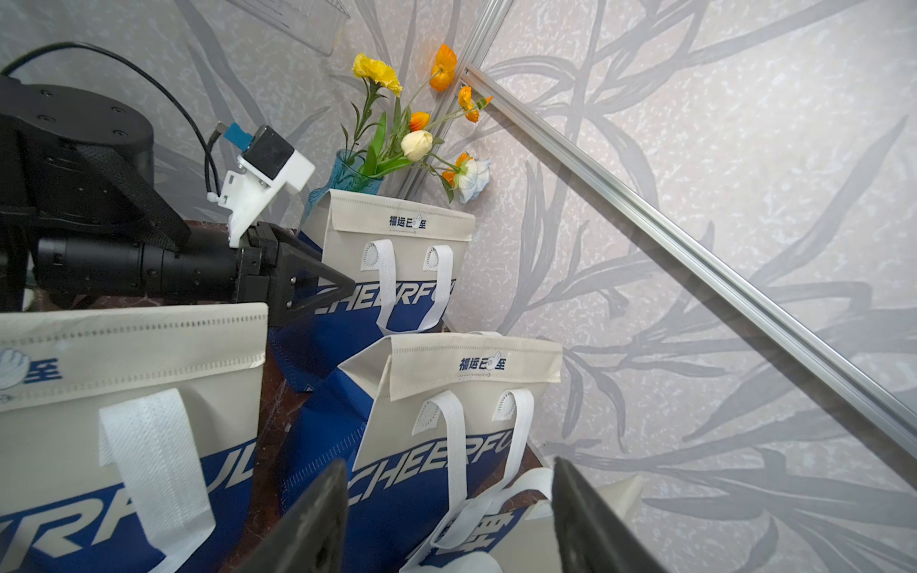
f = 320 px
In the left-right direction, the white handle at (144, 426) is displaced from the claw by 13 centimeters to the left.
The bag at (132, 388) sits 15 centimeters from the gripper's fingertips.
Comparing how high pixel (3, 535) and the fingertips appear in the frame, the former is lower.
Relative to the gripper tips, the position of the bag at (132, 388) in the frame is higher.
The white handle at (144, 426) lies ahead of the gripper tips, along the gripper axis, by 4 centimeters.
